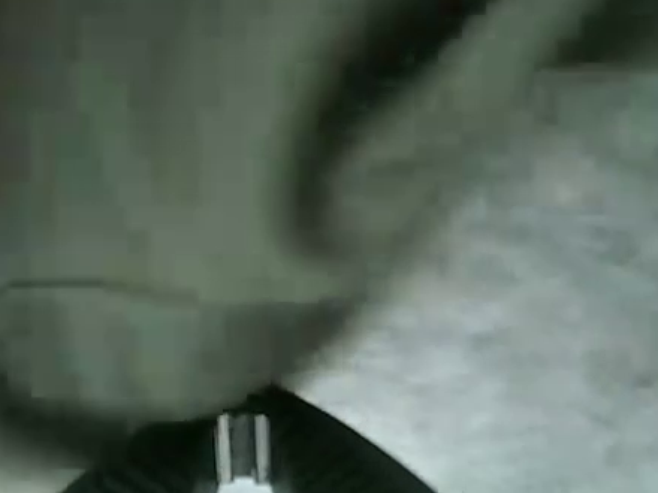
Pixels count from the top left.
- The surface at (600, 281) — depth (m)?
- 0.123 m or so.
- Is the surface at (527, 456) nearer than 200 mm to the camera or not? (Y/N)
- Y
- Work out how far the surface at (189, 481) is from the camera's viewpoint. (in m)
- 0.098 m from the camera.
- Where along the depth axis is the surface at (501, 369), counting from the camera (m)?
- Somewhere near 0.130 m.
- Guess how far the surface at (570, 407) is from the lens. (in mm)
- That's 137 mm.
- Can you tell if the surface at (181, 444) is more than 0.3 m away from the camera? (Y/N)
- N
